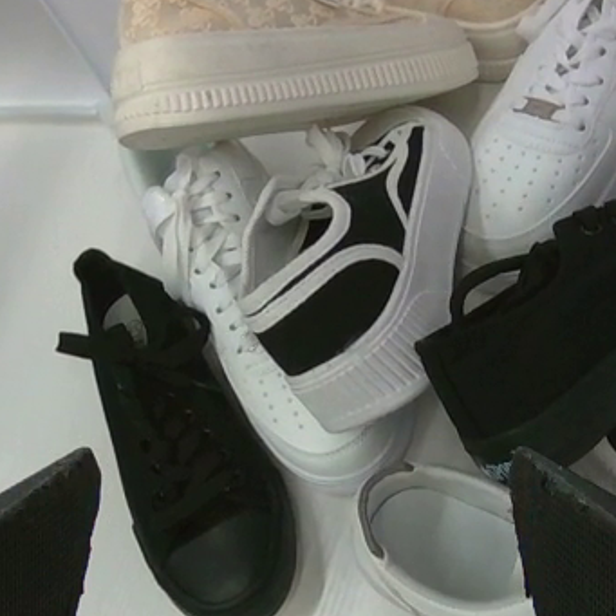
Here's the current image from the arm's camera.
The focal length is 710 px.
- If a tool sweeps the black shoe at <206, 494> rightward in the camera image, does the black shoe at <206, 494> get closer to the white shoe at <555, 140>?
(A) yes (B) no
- A
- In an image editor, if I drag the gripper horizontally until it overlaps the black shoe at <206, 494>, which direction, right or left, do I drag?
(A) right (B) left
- B
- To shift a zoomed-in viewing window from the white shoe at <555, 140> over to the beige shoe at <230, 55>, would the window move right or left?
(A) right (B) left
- B
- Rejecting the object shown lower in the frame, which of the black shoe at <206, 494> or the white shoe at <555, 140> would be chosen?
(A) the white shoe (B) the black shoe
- A
